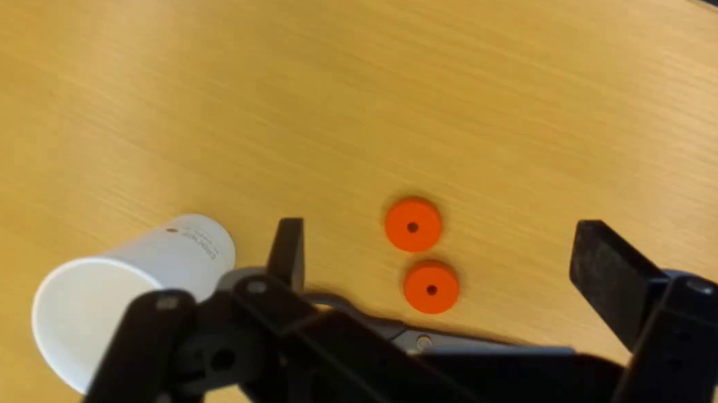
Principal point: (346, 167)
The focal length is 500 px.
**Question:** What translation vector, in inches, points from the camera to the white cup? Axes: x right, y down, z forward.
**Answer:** (-3.8, 2.0, 11.5)

